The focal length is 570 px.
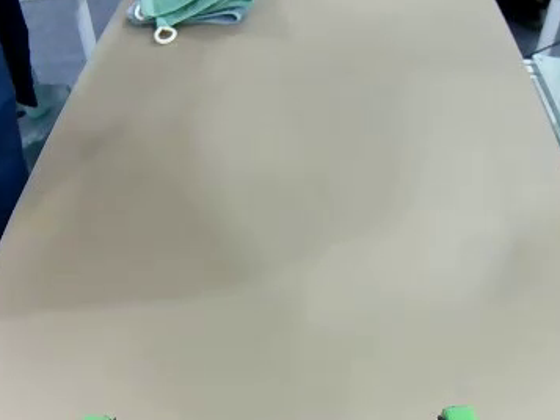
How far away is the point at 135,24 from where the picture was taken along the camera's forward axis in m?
0.799

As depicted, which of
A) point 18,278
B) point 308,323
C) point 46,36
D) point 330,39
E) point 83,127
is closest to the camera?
point 308,323

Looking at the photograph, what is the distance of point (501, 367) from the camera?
0.434 meters

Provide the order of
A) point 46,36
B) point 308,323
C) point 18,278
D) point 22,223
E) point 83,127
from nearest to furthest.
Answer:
point 308,323 < point 18,278 < point 22,223 < point 83,127 < point 46,36

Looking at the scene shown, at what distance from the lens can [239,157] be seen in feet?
1.966

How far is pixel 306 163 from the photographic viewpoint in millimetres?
591

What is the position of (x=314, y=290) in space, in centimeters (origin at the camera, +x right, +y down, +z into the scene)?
(3.0, 6.9, 48.7)

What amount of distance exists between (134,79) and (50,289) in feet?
1.058

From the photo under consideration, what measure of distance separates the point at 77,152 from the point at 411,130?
1.232 ft

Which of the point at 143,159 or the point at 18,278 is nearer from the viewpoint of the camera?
the point at 18,278

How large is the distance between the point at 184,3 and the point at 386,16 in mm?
292

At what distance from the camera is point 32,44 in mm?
2452

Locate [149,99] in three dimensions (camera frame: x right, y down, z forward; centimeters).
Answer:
(-15.7, -13.6, 67.3)

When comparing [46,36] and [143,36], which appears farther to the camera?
[46,36]

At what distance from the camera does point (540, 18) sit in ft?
7.643

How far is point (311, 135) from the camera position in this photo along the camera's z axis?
62.0 centimetres

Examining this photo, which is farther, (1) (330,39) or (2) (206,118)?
(1) (330,39)

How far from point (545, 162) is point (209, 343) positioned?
1.378 feet

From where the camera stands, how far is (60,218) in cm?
54.8

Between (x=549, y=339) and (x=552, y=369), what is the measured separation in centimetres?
2.9

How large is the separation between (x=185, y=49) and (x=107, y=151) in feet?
0.697

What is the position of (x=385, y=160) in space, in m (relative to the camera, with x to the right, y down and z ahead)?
(0.111, -0.053, 0.594)

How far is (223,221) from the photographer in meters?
0.541
